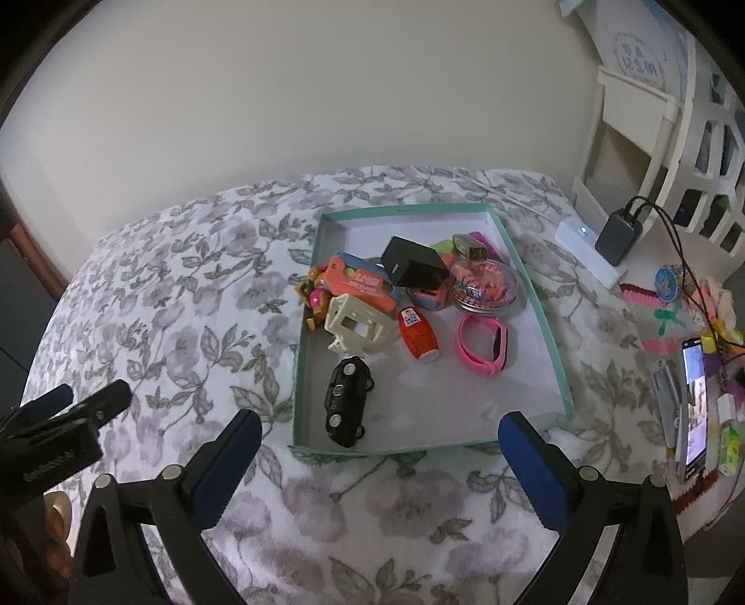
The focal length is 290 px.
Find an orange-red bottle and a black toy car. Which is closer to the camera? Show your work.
Orange-red bottle: pixel (418, 336), depth ≈ 24.9 cm
Black toy car: pixel (347, 403), depth ≈ 21.3 cm
Depths: 21.3 < 24.9
Answer: black toy car
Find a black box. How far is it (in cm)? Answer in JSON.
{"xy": [415, 268], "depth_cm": 23.9}
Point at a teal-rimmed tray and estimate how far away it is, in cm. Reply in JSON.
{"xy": [550, 345], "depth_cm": 22.9}
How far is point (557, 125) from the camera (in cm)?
36.0
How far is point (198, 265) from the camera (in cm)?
37.4
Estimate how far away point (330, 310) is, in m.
0.252
